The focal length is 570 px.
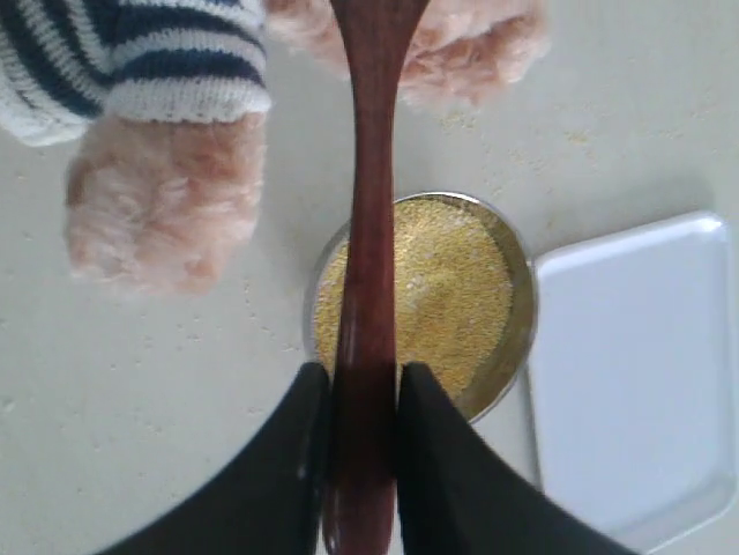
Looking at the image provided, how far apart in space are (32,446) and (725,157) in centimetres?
52.0

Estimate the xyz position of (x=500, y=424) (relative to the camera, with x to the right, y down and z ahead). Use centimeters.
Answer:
(9.6, 12.3, 41.2)

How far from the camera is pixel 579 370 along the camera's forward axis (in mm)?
428

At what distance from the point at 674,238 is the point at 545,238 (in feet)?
0.39

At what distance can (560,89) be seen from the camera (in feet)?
1.31

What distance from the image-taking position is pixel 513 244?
32.8 cm

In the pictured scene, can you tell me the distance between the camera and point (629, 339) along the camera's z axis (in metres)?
0.44

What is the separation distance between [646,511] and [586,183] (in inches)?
10.85

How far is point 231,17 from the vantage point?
0.543 ft

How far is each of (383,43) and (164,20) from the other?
7.3 cm

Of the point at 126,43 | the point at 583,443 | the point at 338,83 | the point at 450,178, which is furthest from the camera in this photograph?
the point at 583,443

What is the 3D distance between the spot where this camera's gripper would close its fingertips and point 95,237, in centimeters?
7.6

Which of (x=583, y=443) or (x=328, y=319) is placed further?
(x=583, y=443)

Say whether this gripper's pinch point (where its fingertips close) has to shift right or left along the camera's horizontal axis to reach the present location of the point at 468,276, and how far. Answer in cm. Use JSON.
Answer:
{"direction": "right", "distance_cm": 6.2}

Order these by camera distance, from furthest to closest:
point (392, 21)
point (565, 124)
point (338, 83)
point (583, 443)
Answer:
1. point (583, 443)
2. point (565, 124)
3. point (338, 83)
4. point (392, 21)

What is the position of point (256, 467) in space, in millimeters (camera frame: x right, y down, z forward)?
(-15, 29, 78)

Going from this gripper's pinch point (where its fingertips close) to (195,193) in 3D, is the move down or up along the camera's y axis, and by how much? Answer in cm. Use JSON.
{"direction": "up", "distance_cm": 4.7}

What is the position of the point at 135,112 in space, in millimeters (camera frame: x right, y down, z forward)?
(-60, -37, 150)

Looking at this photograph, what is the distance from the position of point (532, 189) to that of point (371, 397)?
323 millimetres

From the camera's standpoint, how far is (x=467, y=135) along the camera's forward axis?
37.7cm

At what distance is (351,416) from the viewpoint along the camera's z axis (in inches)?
4.12

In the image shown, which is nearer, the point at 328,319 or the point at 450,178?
the point at 328,319

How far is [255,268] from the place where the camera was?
338 mm

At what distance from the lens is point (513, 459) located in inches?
16.48

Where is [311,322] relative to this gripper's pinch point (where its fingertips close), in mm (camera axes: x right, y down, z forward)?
(-29, 4, 176)

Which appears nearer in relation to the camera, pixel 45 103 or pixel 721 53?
pixel 45 103

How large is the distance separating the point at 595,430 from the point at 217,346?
29.4 centimetres
